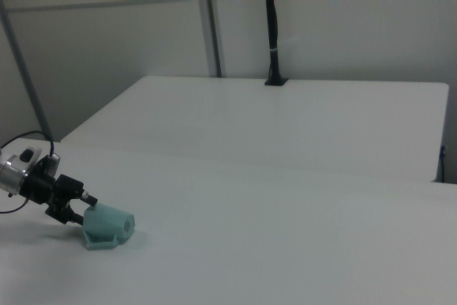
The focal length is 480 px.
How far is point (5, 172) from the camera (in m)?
1.11
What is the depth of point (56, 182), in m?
1.12
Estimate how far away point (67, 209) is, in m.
1.22
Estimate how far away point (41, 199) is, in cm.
114.5
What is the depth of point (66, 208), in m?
1.21
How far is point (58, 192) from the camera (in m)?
1.15
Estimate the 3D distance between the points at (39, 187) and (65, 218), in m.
0.12
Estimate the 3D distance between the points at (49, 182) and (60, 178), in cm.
3.8
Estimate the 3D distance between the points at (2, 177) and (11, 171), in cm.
2.3
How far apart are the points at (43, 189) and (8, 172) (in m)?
0.09
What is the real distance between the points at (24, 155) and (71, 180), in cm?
12.3
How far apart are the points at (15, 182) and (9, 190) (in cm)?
3.0
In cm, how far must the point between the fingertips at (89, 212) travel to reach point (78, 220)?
4.6
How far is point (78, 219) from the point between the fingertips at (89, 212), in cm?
4.7
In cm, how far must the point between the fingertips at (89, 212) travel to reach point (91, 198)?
5.6
